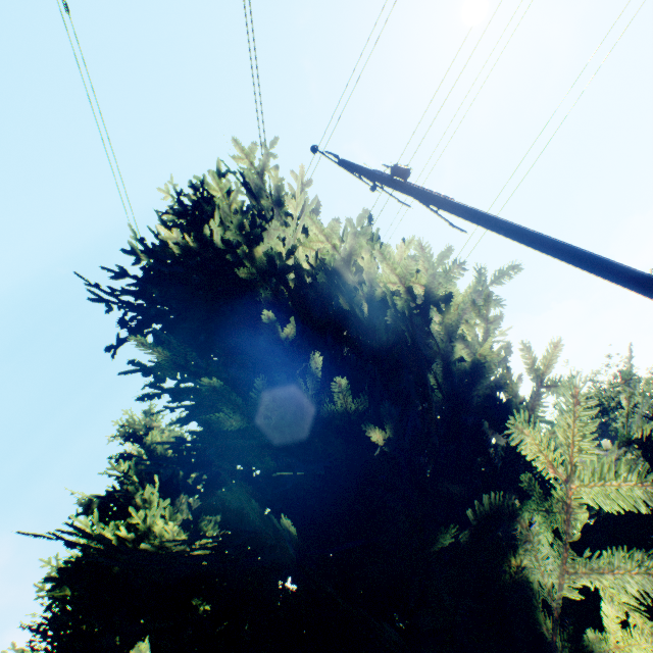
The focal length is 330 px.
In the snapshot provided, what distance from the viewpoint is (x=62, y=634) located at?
201 inches

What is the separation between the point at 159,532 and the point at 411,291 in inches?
243

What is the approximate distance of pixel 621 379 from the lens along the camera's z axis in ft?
5.71

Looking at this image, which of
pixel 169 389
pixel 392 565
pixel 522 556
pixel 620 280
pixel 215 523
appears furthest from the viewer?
pixel 215 523

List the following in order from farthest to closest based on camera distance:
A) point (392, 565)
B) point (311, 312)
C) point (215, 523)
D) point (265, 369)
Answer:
point (215, 523)
point (311, 312)
point (265, 369)
point (392, 565)

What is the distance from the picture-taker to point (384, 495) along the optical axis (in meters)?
1.89

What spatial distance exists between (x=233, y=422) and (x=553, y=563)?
151 cm

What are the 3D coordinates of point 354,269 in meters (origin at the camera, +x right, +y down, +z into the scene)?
(0.24, -0.48, 2.77)

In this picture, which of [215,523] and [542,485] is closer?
[542,485]

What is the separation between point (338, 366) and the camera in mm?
3135

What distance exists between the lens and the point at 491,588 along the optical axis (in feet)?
4.44

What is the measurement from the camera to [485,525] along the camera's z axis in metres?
1.28

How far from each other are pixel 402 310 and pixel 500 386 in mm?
1023

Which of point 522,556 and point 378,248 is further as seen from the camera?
point 378,248

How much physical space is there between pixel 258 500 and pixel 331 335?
1611 mm

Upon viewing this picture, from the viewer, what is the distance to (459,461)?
2260 mm

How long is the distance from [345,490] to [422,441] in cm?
70

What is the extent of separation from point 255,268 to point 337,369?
1194 mm

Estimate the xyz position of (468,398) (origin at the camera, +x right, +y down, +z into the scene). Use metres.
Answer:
(0.99, 0.50, 2.27)

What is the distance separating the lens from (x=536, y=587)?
1.33 m

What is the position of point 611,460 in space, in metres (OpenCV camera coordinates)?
(0.90, 0.42, 1.03)

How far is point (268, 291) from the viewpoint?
9.68 feet
